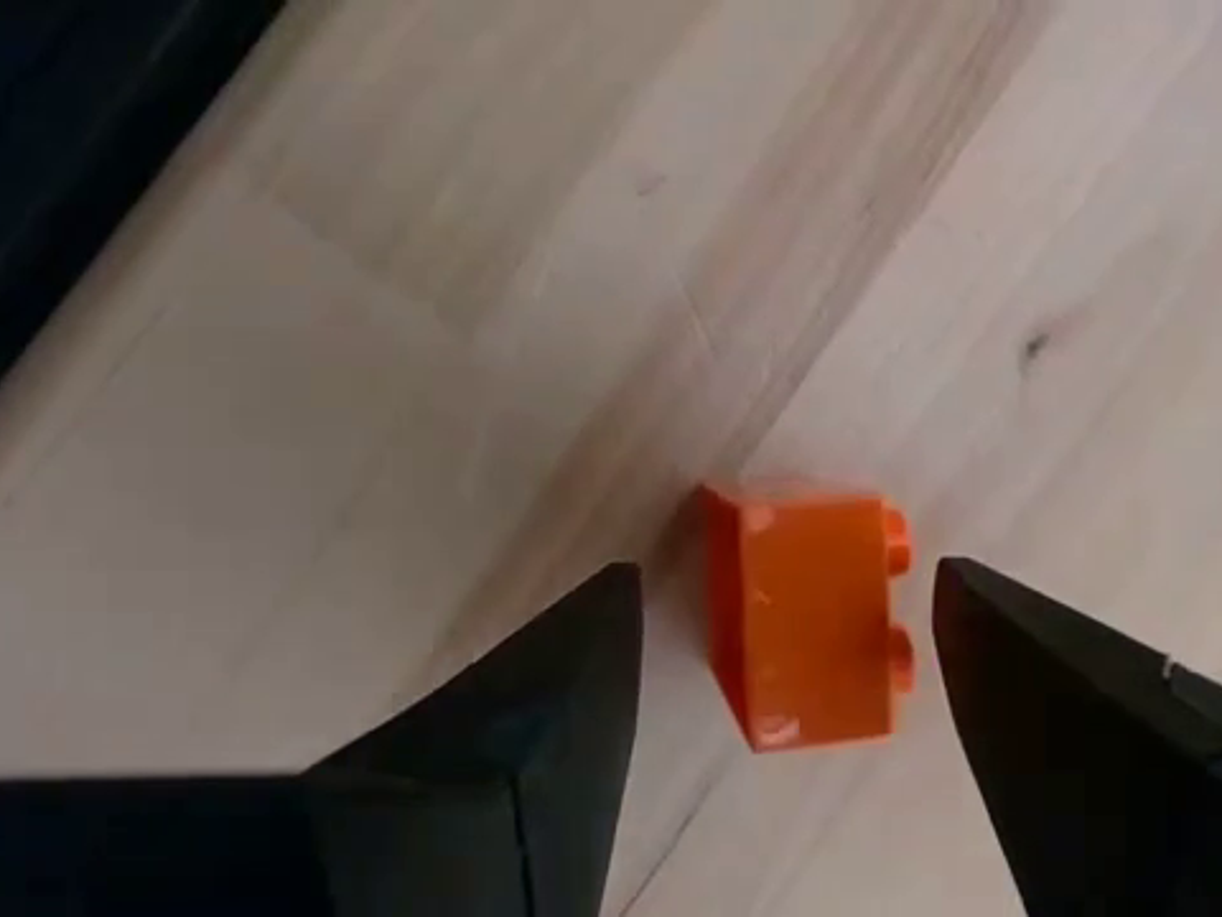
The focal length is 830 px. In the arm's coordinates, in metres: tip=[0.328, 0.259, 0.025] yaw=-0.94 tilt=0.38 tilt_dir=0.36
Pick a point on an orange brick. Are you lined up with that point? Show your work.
Orange brick: at (808, 620)
Where the gripper would land: (786, 597)
Error right in the picture ~ 0.002 m
Error up in the picture ~ -0.003 m
Picture right, in the arm's axes = (cos(yaw), sin(yaw)) = (cos(-0.94), sin(-0.94)) = (0.590, -0.808)
Picture up, in the arm's axes = (-sin(yaw), cos(yaw)) = (0.808, 0.590)
Move = error right * picture right + error up * picture up = 0.002 * (0.590, -0.808) + (-0.003) * (0.808, 0.590) = (-0.001, -0.003) m
Target = tip + move = (0.328, 0.259) + (-0.001, -0.003) = (0.327, 0.256) m
Distance to move = sqrt((-0.001)**2 + (-0.003)**2) = 0.003 m
Lined up (within 0.02 m)? 0.003 < 0.02, so yes
